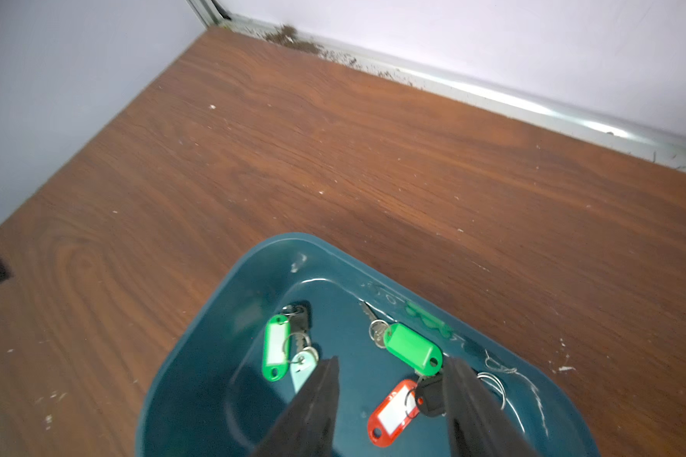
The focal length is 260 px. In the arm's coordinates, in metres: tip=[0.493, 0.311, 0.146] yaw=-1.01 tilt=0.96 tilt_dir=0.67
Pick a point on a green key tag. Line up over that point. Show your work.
Green key tag: pixel (407, 345)
Going straight down, the gripper lands at: (404, 374)
Error right in the image ≈ 0.004 m
Error up in the image ≈ 0.020 m
Image right, in the arm's axes = (cos(yaw), sin(yaw)) = (cos(-1.01), sin(-1.01)) = (0.532, -0.847)
Image up, in the arm's axes = (-sin(yaw), cos(yaw)) = (0.847, 0.532)
Move = error right · image right + error up · image up = 0.004 · (0.532, -0.847) + 0.020 · (0.847, 0.532) = (0.019, 0.007) m
Target = tip + move = (0.493, 0.311) + (0.019, 0.007) = (0.512, 0.318) m
Distance to move = √(0.019² + 0.007²) = 0.02025 m
Lined up before moving (within 0.02 m)? 0.02025 ≥ 0.02, so no
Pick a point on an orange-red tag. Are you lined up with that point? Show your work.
Orange-red tag: pixel (392, 415)
Going straight down, the gripper lands at: (404, 374)
Error right in the image ≈ -0.010 m
Error up in the image ≈ -0.026 m
Image right, in the arm's axes = (cos(yaw), sin(yaw)) = (cos(-1.01), sin(-1.01)) = (0.532, -0.847)
Image up, in the arm's axes = (-sin(yaw), cos(yaw)) = (0.847, 0.532)
Move = error right · image right + error up · image up = -0.010 · (0.532, -0.847) + (-0.026) · (0.847, 0.532) = (-0.027, -0.005) m
Target = tip + move = (0.493, 0.311) + (-0.027, -0.005) = (0.466, 0.306) m
Distance to move = √((-0.027)² + (-0.005)²) = 0.027 m
Lined up (within 0.02 m)? 0.027 ≥ 0.02, so no
